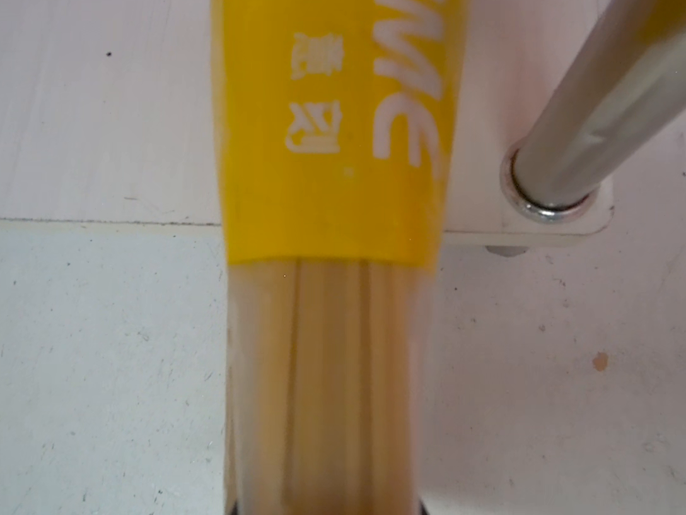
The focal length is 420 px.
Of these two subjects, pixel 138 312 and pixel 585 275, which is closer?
pixel 585 275

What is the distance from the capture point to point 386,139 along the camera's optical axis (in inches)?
2.71

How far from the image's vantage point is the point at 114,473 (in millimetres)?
214

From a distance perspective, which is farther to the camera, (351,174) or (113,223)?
(113,223)

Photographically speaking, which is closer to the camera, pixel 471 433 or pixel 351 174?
pixel 351 174

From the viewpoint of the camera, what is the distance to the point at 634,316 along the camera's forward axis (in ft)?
0.660

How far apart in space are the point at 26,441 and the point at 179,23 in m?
0.217

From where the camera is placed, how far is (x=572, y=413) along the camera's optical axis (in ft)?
0.645

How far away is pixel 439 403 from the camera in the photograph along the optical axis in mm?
204

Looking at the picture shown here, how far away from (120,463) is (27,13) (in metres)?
0.217

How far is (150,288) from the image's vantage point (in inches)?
9.07

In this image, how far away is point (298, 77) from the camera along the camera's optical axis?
0.230 feet

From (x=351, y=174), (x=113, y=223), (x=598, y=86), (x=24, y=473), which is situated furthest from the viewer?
(x=24, y=473)

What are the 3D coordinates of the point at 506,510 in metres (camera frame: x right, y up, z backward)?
(0.070, -0.102, -0.193)

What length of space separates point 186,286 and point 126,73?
4.09 inches

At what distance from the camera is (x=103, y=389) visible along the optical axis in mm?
223

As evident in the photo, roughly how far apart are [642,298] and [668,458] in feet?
0.205

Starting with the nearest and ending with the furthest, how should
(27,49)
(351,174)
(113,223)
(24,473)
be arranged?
(351,174)
(113,223)
(27,49)
(24,473)

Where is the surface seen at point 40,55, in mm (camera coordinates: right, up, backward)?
(-146, 91, -191)

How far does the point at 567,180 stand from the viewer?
0.428 ft

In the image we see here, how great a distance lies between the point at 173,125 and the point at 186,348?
4.28 inches

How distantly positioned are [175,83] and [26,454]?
198 mm

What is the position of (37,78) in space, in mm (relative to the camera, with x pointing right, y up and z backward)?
(-145, 79, -189)
